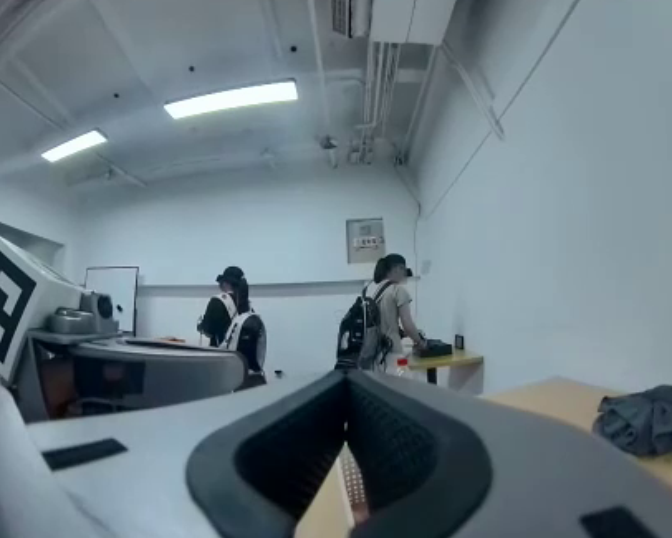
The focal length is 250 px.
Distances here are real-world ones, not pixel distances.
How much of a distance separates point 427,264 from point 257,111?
106.60 inches

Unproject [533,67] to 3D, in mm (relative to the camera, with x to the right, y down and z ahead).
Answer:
(965, -960, 776)

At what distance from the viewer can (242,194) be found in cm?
322.2

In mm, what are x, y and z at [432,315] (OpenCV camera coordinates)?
(1107, 547, 2753)

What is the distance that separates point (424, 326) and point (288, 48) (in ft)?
10.936

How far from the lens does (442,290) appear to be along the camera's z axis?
2.462 meters

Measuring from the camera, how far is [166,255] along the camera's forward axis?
315.1 centimetres

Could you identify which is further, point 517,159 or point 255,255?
point 255,255

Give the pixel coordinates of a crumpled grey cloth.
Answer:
[644,416]

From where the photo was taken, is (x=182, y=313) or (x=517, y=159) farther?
(x=182, y=313)

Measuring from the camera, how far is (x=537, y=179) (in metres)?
0.980

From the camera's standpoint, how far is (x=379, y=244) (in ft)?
10.062

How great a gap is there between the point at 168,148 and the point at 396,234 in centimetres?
342.6

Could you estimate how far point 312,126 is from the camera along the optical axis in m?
2.781

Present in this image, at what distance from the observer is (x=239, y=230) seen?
315.3cm

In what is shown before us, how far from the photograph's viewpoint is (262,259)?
3098 mm

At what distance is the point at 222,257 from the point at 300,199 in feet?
4.185

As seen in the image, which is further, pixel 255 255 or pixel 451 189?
pixel 255 255
